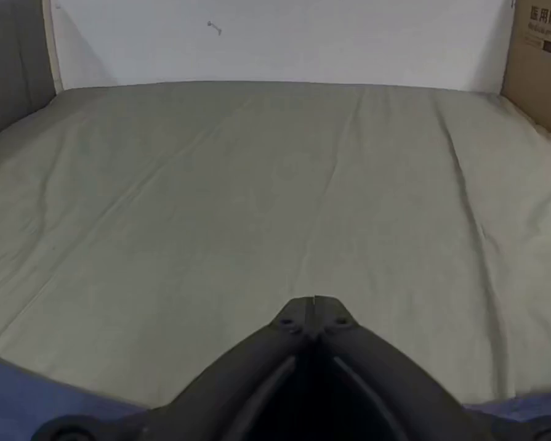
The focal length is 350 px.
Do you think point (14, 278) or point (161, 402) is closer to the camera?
Point (161, 402)
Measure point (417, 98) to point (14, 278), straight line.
94.7 cm
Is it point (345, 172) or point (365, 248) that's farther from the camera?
Point (345, 172)
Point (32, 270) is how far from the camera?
37.1 cm
